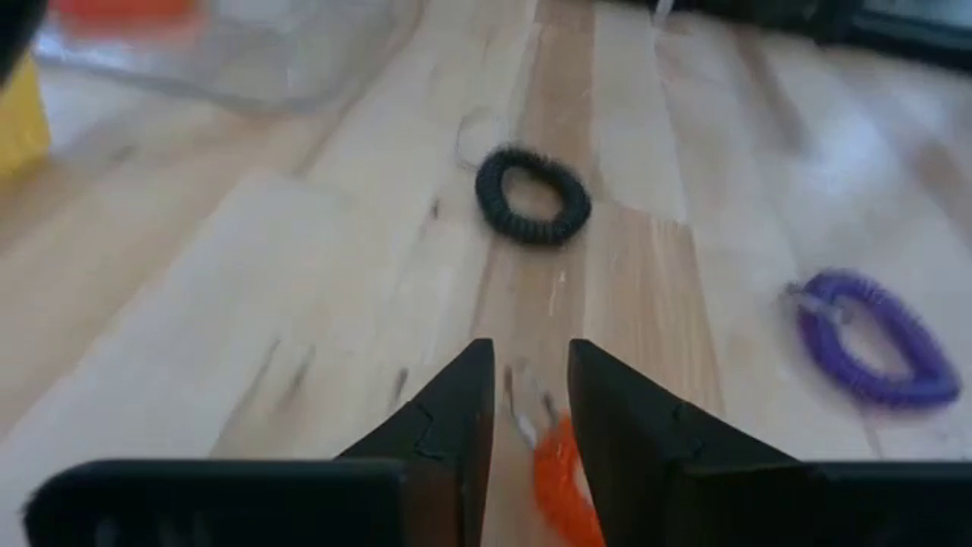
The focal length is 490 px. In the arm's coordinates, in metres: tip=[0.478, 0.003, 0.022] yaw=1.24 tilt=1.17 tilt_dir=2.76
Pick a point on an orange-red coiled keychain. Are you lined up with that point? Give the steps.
Orange-red coiled keychain: pixel (565, 506)
Going straight down, the gripper lands at: (516, 431)
Gap right in the image: about 0.009 m
Gap up in the image: about -0.021 m
Image right, in the arm's axes = (cos(yaw), sin(yaw)) = (cos(1.24), sin(1.24)) = (0.325, 0.946)
Image up, in the arm's axes = (-sin(yaw), cos(yaw)) = (-0.946, 0.325)
Move = gap right * image right + gap up * image up = 0.009 * (0.325, 0.946) + (-0.021) * (-0.946, 0.325) = (0.023, 0.002) m
Goal = tip + move = (0.478, 0.003) + (0.023, 0.002) = (0.501, 0.005) m
Length of the move = sqrt(0.023^2 + 0.002^2) = 0.023 m
Lined up (within 0.02 m)? 0.023 >= 0.02, so no
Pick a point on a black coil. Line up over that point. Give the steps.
Black coil: pixel (532, 230)
Going straight down, the gripper lands at: (516, 431)
Gap right in the image: about 0.008 m
Gap up in the image: about 0.073 m
Image right, in the arm's axes = (cos(yaw), sin(yaw)) = (cos(1.24), sin(1.24)) = (0.325, 0.946)
Image up, in the arm's axes = (-sin(yaw), cos(yaw)) = (-0.946, 0.325)
Move = gap right * image right + gap up * image up = 0.008 * (0.325, 0.946) + 0.073 * (-0.946, 0.325) = (-0.066, 0.031) m
Goal = tip + move = (0.478, 0.003) + (-0.066, 0.031) = (0.412, 0.034) m
Length of the move = sqrt((-0.066)^2 + 0.031^2) = 0.073 m
Lined up before the move (within 0.02 m)? 0.073 >= 0.02, so no
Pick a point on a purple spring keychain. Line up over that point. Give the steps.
Purple spring keychain: pixel (927, 389)
Going straight down, the gripper lands at: (516, 431)
Gap right in the image: about 0.130 m
Gap up in the image: about 0.020 m
Image right, in the arm's axes = (cos(yaw), sin(yaw)) = (cos(1.24), sin(1.24)) = (0.325, 0.946)
Image up, in the arm's axes = (-sin(yaw), cos(yaw)) = (-0.946, 0.325)
Move = gap right * image right + gap up * image up = 0.130 * (0.325, 0.946) + 0.020 * (-0.946, 0.325) = (0.023, 0.129) m
Goal = tip + move = (0.478, 0.003) + (0.023, 0.129) = (0.501, 0.132) m
Length of the move = sqrt(0.023^2 + 0.129^2) = 0.131 m
Lined up before the move (within 0.02 m)? 0.131 >= 0.02, so no
